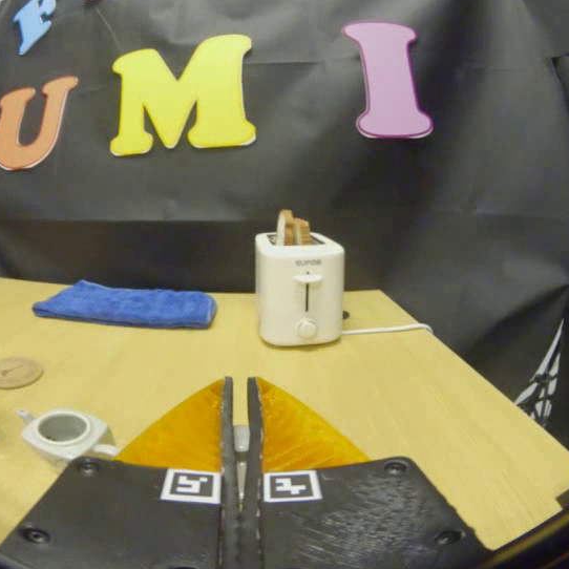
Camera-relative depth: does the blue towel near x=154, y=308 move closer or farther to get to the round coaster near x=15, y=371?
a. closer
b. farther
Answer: a.
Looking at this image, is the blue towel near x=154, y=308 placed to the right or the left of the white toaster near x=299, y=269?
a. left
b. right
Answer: a.
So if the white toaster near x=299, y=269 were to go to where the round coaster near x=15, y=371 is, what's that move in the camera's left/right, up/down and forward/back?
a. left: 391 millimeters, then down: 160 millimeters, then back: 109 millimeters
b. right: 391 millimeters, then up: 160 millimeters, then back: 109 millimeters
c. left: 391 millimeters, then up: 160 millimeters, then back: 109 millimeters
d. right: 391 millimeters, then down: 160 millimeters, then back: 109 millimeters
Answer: a.
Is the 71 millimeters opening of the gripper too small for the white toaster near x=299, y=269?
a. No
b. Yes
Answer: b.
